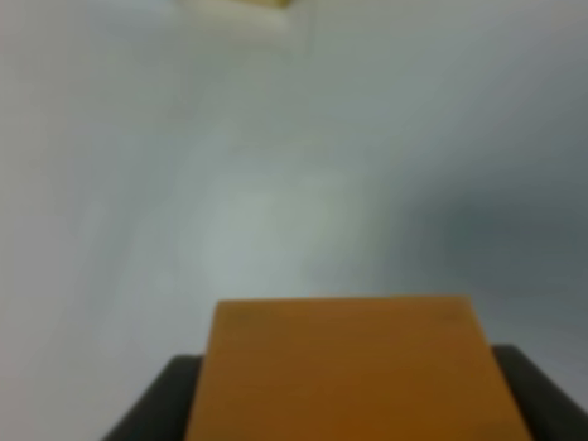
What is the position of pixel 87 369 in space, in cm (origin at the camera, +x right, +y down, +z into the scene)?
(-7.4, 5.4, 27.9)

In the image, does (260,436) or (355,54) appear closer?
(260,436)

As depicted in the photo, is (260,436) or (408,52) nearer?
(260,436)

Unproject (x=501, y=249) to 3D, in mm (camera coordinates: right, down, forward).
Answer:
(68, 10, 250)

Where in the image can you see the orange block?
(353, 387)

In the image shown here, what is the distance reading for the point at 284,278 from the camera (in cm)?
26.5

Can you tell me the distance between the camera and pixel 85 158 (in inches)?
10.95

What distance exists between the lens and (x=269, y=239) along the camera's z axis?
26.6 centimetres

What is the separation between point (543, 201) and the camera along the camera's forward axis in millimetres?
247

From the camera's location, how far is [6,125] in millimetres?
285

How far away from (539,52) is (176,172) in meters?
0.13

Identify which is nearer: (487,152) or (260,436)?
(260,436)

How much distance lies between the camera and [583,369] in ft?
0.81

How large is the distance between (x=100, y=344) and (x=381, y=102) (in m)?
0.13

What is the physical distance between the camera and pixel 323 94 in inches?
10.26

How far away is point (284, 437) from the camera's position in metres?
0.09

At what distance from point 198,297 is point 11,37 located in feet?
0.39

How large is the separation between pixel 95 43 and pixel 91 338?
106mm
